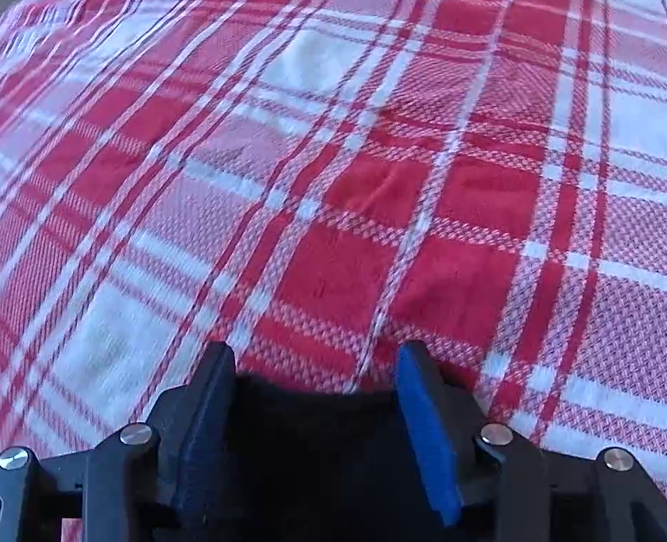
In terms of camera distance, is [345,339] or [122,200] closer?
[345,339]

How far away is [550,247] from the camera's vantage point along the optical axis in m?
0.119

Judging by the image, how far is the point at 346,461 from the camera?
109 millimetres

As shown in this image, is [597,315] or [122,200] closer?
[597,315]

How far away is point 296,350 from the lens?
0.127 meters

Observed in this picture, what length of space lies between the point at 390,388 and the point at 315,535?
0.154 feet

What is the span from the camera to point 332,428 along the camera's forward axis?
0.113 m

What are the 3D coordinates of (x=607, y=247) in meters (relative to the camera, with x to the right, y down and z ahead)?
(0.084, -0.005, 0.113)

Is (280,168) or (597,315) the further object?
(280,168)

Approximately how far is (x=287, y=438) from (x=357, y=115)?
0.409 feet

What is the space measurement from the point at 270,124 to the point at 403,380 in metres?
0.121

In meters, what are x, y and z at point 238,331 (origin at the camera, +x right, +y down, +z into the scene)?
(-0.030, 0.019, 0.134)

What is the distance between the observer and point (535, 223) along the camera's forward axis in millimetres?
125

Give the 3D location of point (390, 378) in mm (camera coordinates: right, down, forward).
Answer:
(16, 30, 117)

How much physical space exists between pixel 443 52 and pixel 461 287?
0.120 meters

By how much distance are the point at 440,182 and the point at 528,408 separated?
0.080m

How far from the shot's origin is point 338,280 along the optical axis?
0.135 meters

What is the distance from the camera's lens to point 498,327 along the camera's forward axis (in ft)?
0.372

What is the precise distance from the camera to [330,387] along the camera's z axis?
0.120 metres

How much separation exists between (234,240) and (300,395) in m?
0.062

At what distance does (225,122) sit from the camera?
181mm
